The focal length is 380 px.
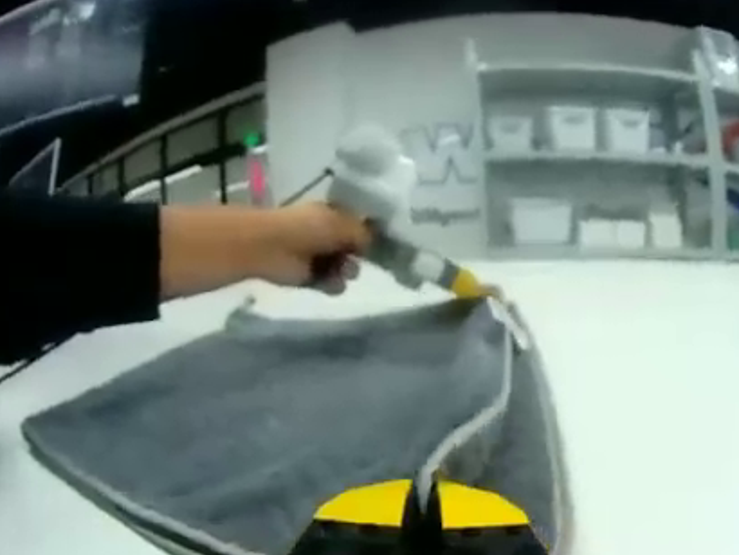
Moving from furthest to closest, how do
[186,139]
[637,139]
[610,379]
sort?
[186,139] → [637,139] → [610,379]

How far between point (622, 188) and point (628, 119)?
2.455ft

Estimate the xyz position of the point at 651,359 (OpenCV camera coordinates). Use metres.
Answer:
(0.238, 0.066, 0.255)

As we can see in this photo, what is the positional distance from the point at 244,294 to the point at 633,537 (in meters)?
0.82

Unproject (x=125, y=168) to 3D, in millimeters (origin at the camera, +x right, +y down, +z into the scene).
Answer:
(-3386, -1549, 4339)

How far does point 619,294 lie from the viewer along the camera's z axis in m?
0.51

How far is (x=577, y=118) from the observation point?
175.4 centimetres

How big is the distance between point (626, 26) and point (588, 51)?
0.48 metres

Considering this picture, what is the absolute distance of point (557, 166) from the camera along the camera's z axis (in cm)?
239.8

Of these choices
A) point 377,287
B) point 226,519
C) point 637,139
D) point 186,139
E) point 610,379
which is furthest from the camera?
point 186,139

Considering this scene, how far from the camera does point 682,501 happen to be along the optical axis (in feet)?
0.33

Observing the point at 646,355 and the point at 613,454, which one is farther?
the point at 646,355

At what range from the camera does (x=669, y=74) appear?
4.901ft

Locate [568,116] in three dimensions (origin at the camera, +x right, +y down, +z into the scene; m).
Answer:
(1.064, -0.917, 1.767)

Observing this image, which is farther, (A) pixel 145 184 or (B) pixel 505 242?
(A) pixel 145 184

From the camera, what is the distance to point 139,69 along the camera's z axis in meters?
0.57

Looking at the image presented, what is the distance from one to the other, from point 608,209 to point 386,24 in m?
2.28

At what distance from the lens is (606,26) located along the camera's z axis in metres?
2.09

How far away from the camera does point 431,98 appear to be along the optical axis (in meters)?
2.65

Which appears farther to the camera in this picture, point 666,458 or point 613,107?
point 613,107

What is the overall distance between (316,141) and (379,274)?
2173 millimetres

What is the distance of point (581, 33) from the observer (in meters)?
2.18

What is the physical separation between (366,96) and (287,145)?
725 mm
